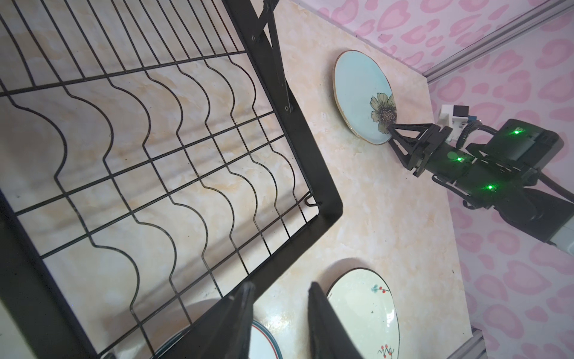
- Say whether the arm needs to shift left or right to align with the dish rack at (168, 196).
= left
- How far should I advance the hand so its fingertips are level with the dish rack in millimetres? Digits only.
= 128
